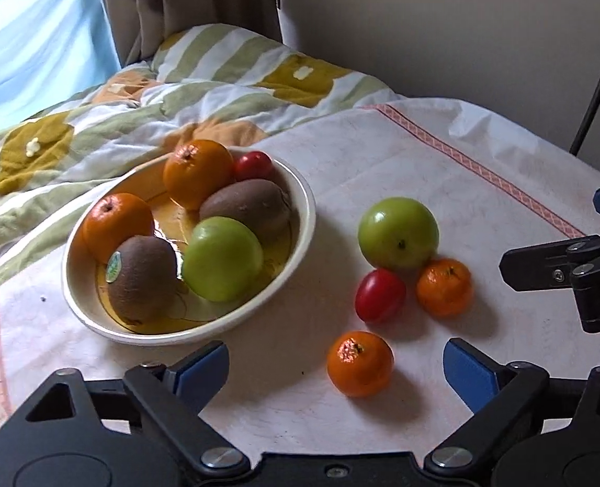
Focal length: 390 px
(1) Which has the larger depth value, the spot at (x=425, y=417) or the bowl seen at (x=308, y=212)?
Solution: the bowl seen at (x=308, y=212)
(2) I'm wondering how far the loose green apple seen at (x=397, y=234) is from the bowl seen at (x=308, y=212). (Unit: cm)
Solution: 6.5 cm
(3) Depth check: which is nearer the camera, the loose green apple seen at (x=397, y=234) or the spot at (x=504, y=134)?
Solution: the loose green apple seen at (x=397, y=234)
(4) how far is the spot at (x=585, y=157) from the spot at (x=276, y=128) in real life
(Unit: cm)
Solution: 66.8 cm
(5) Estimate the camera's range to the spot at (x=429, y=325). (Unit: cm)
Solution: 23.9 cm
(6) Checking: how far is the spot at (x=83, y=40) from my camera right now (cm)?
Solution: 114.0 cm
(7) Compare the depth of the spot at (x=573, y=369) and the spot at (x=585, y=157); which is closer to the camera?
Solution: the spot at (x=573, y=369)
